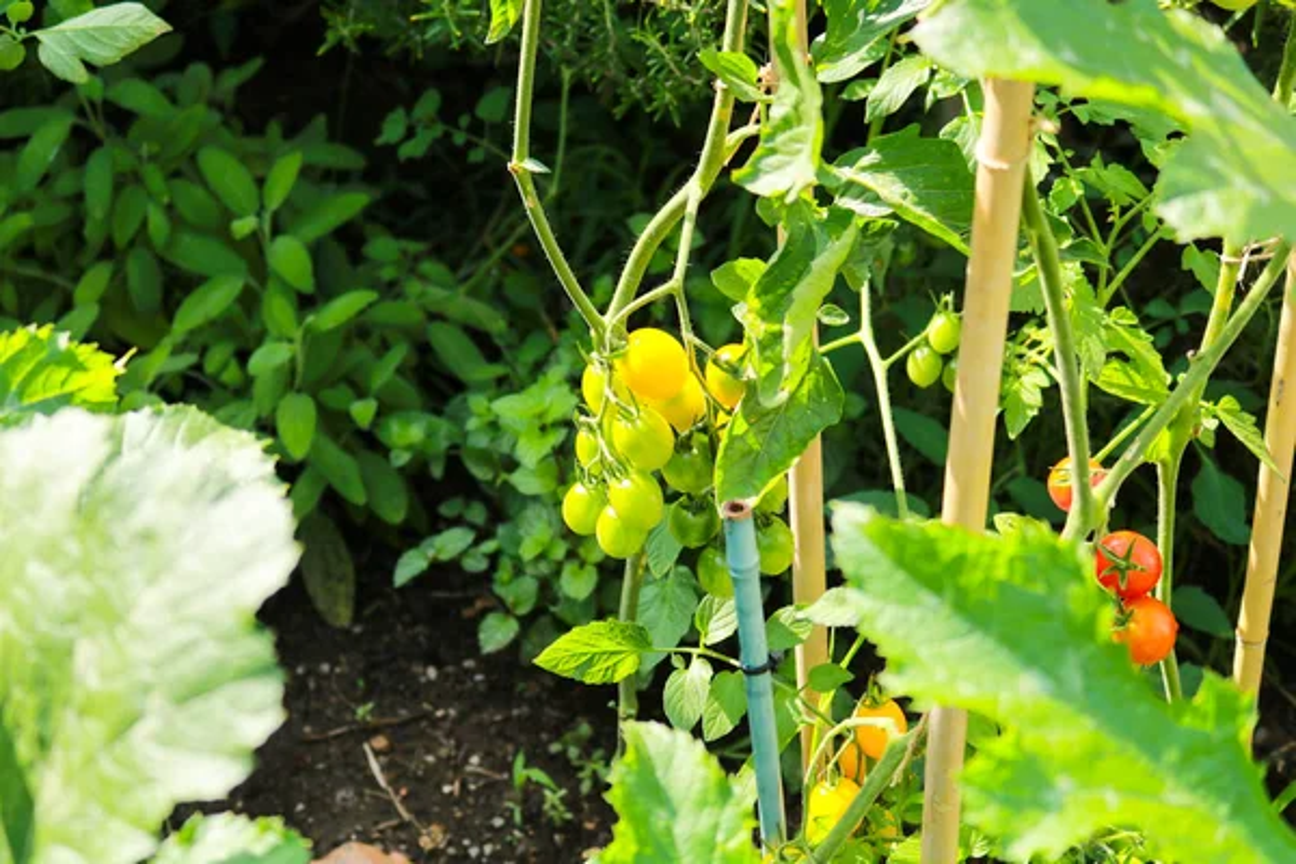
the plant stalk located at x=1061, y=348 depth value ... 0.962 meters
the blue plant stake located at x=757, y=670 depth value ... 1.181 meters
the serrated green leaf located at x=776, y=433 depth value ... 1.080 meters
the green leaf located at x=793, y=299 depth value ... 0.996 meters
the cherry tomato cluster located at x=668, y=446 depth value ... 1.155 meters
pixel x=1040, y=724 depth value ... 0.767 meters
